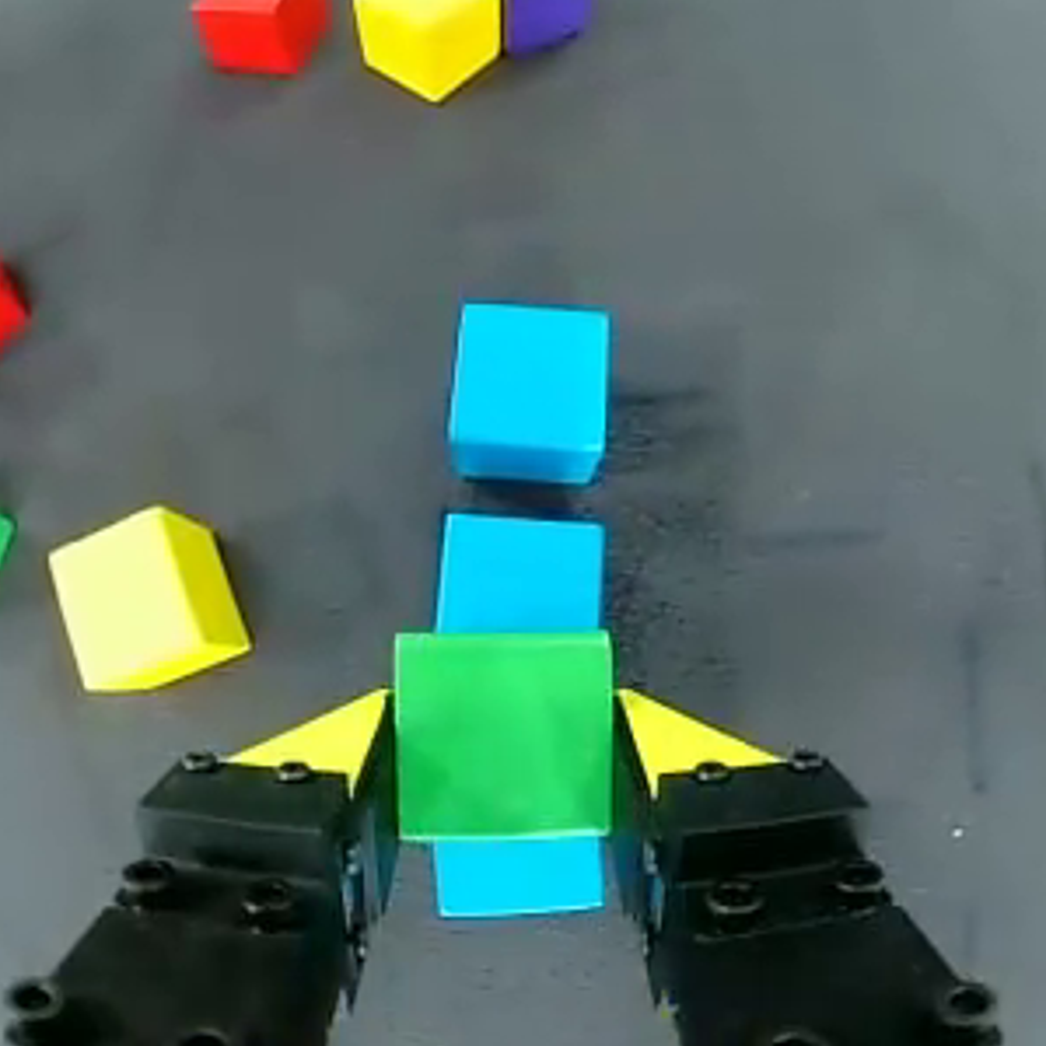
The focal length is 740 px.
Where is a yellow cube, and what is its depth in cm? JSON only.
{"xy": [145, 596], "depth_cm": 12.8}
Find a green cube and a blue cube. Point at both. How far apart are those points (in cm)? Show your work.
Green cube: at (502, 718), depth ~ 9.6 cm
Blue cube: at (526, 421), depth ~ 14.4 cm
Gap in the image plane ~ 4.1 cm
Depth gap = 14.4 - 9.6 = 4.8 cm
Total distance = sqrt(gap in the image plane**2 + depth gap**2) = sqrt(4.1**2 + 4.8**2) = 6.3 cm
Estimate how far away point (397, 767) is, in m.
0.097
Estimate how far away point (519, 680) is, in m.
0.098
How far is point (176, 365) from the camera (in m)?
0.175
